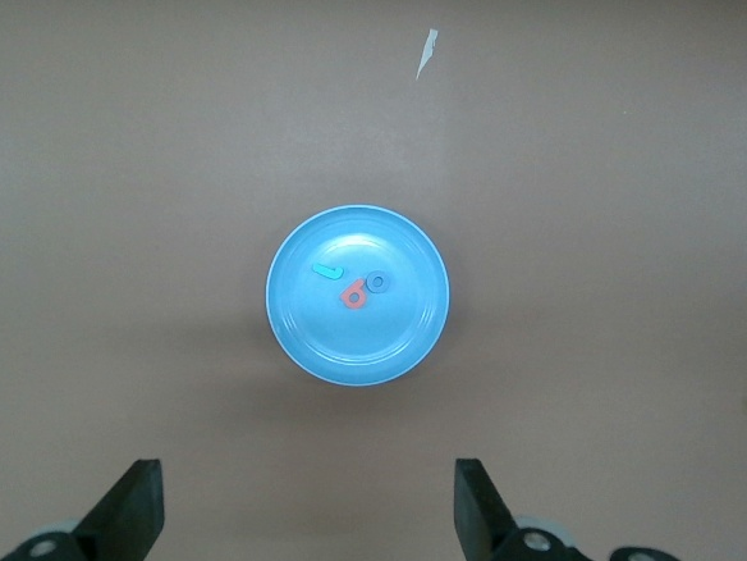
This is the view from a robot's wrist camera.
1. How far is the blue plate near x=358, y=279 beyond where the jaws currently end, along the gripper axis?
15.3 inches
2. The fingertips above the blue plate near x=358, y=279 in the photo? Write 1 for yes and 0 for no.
0
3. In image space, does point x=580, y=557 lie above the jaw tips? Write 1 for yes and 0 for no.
0
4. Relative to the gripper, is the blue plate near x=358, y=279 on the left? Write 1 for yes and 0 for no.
0
